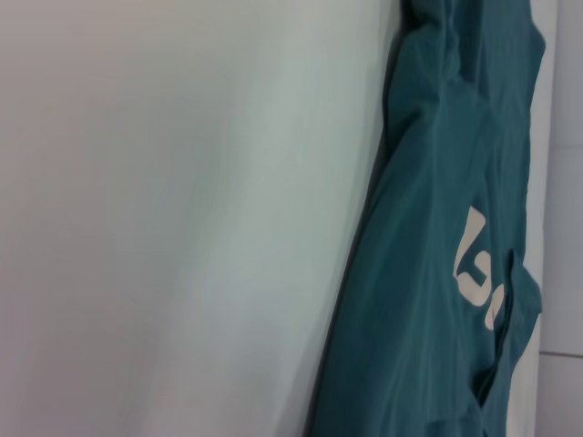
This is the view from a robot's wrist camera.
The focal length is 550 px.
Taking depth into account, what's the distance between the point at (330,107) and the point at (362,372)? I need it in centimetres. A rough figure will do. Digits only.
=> 10
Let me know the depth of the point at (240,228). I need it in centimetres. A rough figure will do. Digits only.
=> 15
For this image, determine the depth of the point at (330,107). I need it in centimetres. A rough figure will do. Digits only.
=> 20
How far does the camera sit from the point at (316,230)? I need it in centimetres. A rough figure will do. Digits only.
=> 20
